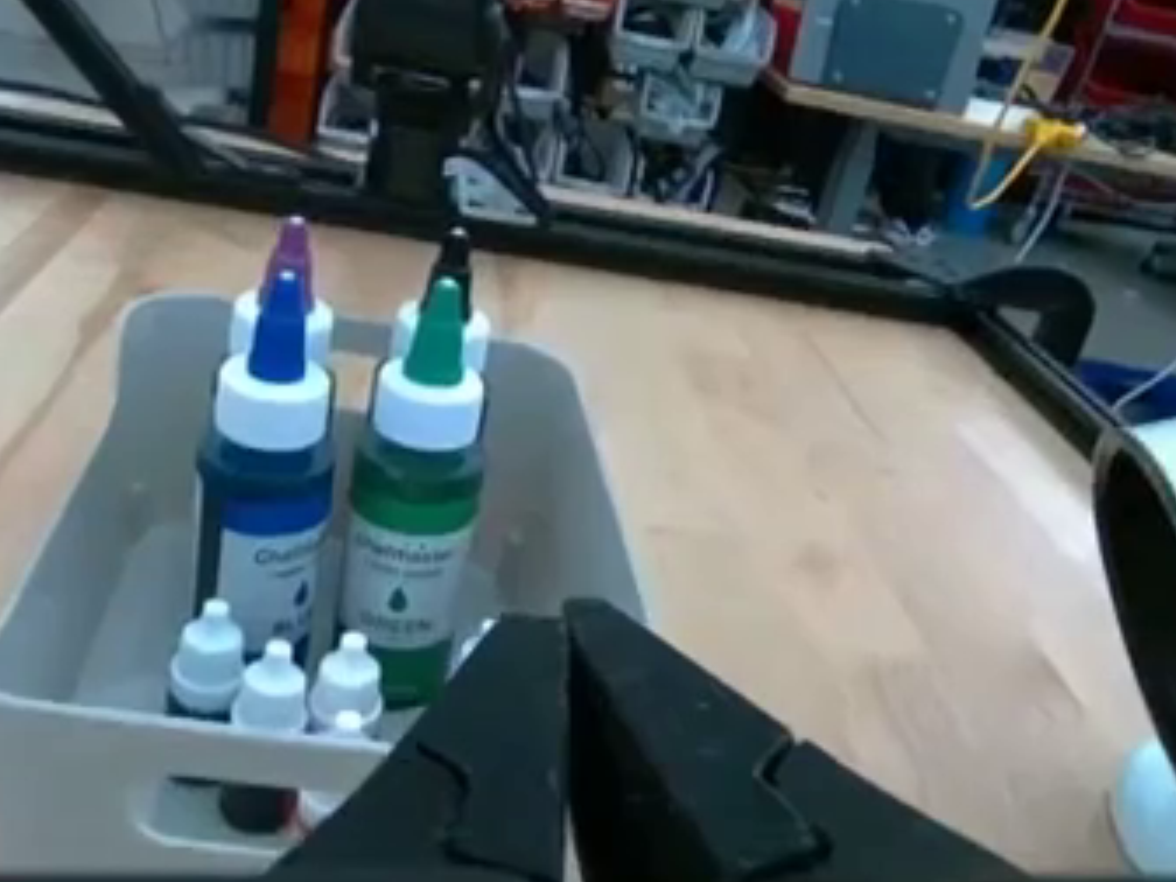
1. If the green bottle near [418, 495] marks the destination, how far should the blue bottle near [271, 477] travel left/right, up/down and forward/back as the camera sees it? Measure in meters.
right by 0.035m, down by 0.005m and forward by 0.011m
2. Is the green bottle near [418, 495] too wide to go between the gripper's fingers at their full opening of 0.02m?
yes
